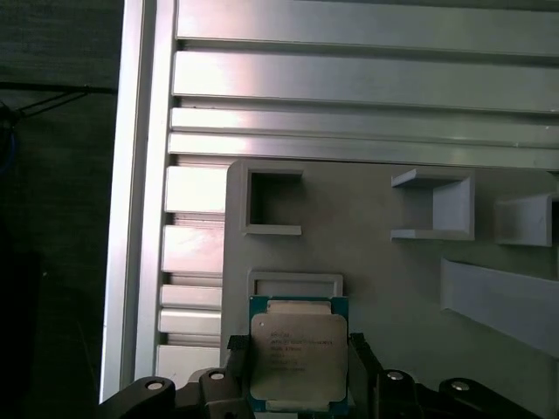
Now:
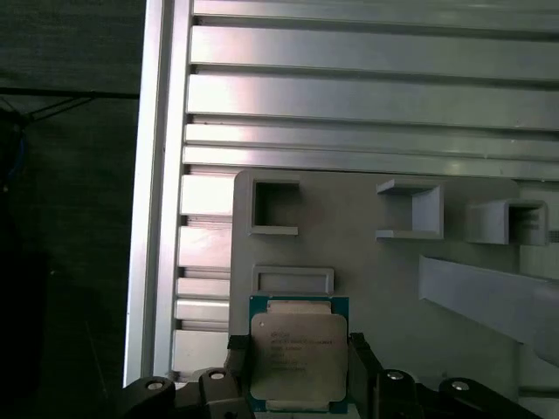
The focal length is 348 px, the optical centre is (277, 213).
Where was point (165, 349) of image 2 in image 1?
[147, 367]
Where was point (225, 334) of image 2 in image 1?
[215, 349]
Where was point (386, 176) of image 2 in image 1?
[403, 167]
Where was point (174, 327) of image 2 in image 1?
[157, 342]
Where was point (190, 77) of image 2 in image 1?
[177, 54]
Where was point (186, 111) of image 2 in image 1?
[172, 93]
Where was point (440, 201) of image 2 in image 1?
[470, 195]
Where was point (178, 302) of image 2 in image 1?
[162, 312]
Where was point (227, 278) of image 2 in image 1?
[219, 284]
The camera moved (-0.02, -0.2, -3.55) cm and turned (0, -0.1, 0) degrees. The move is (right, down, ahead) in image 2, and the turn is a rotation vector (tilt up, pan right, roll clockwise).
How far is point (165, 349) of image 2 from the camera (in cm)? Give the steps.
Match in image 1: (147, 367)
Lens distortion: small
Without the rotation = (147, 367) rotated by (0, 0.1, 0) degrees = (148, 367)
Parallax in y = 367 - 349 = 18 px
Pixels from centre = 367 - 213 = 154 px
Depth = (focal length * move down - pixels from centre * move ahead) / parallax = (348 * (-0.2) - 154 * (-3.55)) / 18 = (-69.6 - (-546.7)) / 18 = 477.1 / 18 = 26.5 cm
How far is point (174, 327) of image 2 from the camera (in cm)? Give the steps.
Match in image 1: (157, 342)
Lens distortion: small
Without the rotation = (157, 342) rotated by (0, 0.1, 0) degrees = (158, 342)
Parallax in x = 158 - 174 = -16 px
Pixels from centre = 158 - 277 = -119 px
Depth = (focal length * move right - pixels from centre * move ahead) / parallax = (348 * (-0.02) - (-119) * (-3.55)) / (-16) = (-6.96 - 422.45) / (-16) = -429.41 / (-16) = 26.8 cm
